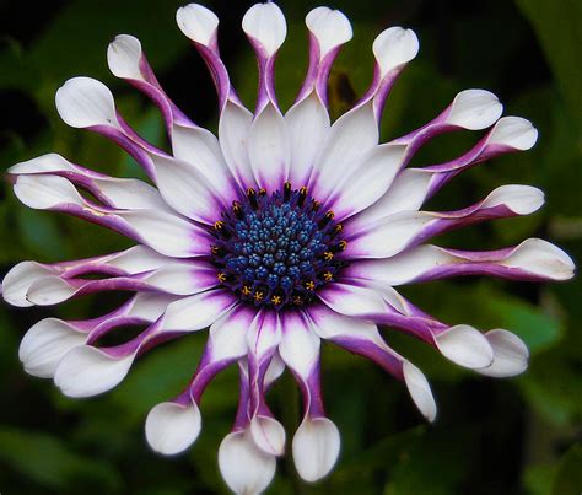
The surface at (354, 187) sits 17.0 centimeters from the camera.
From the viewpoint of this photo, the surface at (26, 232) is 21.5 centimeters away.
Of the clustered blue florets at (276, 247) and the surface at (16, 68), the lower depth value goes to the clustered blue florets at (276, 247).
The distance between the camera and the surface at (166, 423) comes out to 15.1 centimeters.
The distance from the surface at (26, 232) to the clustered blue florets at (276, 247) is 5.2 centimeters.
